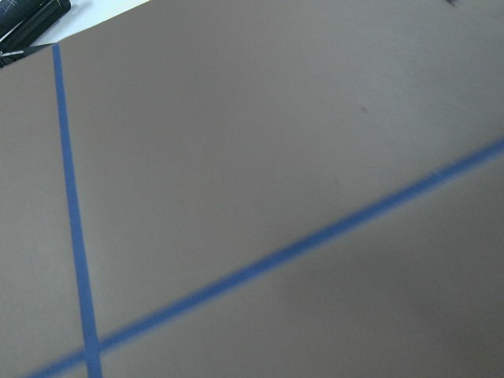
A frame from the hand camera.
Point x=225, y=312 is 0.0 in above the table.
